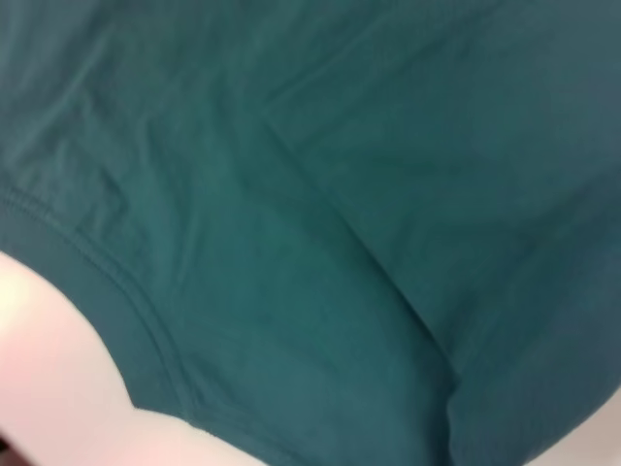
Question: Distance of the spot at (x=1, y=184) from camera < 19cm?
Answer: No.

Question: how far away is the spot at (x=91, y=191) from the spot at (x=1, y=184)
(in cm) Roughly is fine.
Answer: 4cm.

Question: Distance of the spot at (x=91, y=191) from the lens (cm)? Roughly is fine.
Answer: 24cm.

